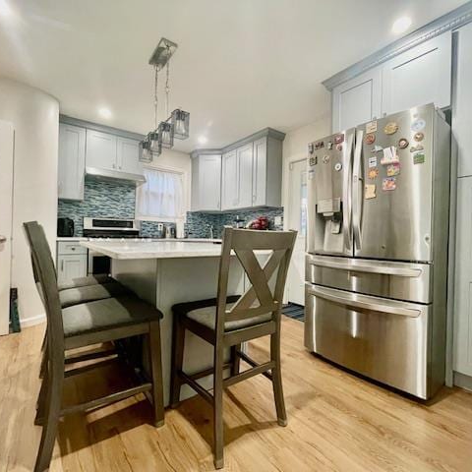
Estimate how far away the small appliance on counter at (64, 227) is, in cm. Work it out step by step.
Endpoints: (65, 217), (65, 237)
Physical size ≈ 25.2 cm
Apparent size = 237 − 217 = 20 px
Focal length ≈ 280 px
Distance = focal length × physical size / apparent size = 280 × 25.2 / 20 = 352.8 cm
